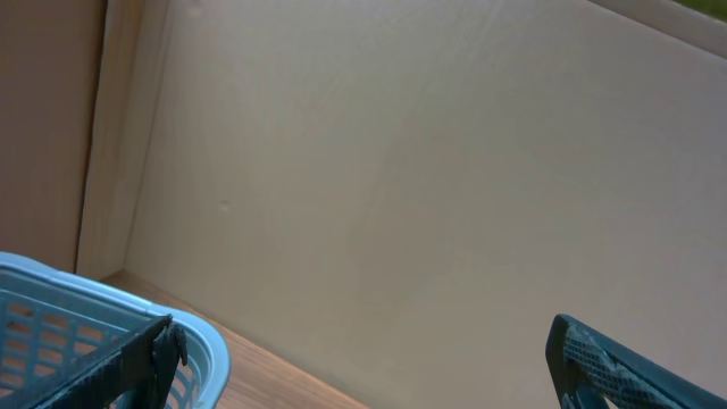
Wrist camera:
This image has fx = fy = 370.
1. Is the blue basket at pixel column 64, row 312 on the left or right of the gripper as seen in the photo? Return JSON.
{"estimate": "left"}
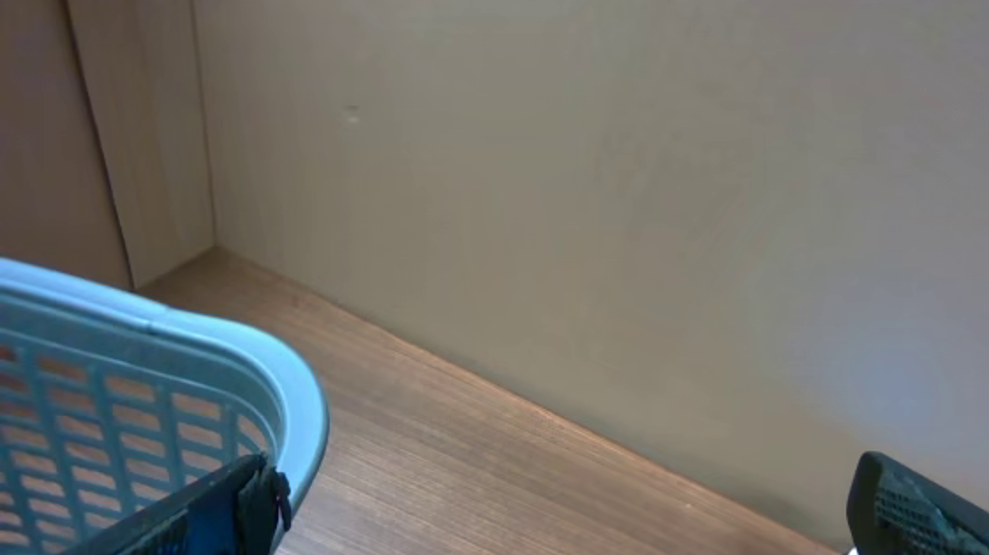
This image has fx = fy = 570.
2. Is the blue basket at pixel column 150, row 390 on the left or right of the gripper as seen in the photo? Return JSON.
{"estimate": "left"}
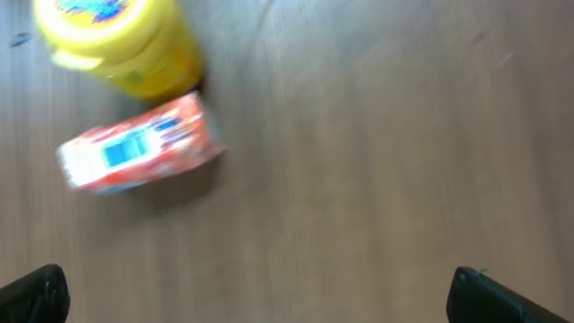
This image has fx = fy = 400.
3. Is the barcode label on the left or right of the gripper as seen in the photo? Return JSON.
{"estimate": "left"}
